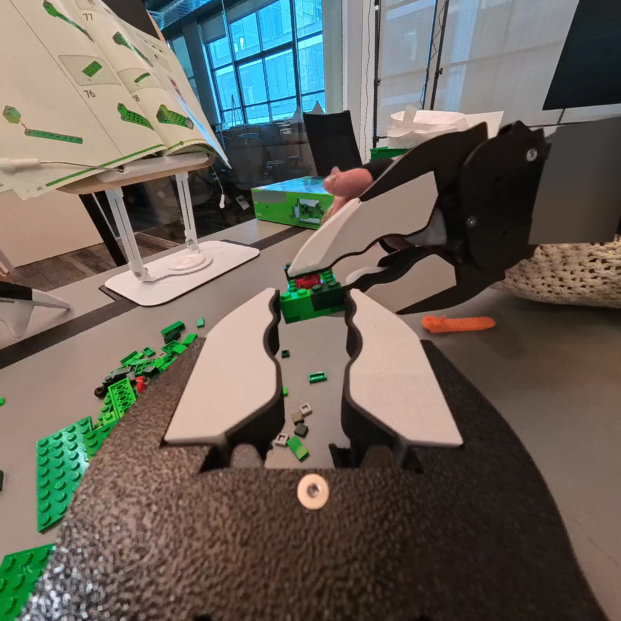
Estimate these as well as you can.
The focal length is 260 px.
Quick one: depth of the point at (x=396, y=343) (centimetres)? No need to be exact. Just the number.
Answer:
9
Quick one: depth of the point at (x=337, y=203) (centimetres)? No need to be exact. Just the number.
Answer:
17
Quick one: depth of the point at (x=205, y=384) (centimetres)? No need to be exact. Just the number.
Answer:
8
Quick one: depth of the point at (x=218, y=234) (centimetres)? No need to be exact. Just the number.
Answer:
62
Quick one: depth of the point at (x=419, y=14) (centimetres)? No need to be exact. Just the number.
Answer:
317
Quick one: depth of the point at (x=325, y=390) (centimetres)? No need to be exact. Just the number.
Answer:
22
